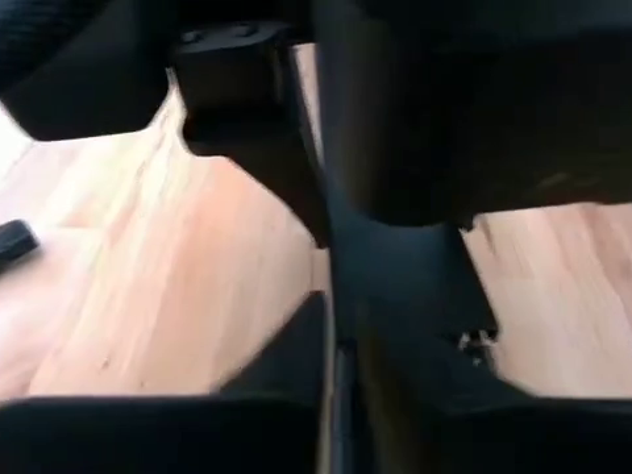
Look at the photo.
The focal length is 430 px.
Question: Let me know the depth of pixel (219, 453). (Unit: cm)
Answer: 3.5 centimetres

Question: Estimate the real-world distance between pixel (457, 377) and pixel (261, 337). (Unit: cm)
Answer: 13.1 centimetres

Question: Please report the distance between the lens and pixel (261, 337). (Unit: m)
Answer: 0.185 metres

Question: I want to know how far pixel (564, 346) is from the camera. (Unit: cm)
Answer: 17.7 centimetres

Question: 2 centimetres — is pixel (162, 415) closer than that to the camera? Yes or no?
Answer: no

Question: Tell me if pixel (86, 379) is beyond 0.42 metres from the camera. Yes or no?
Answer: no

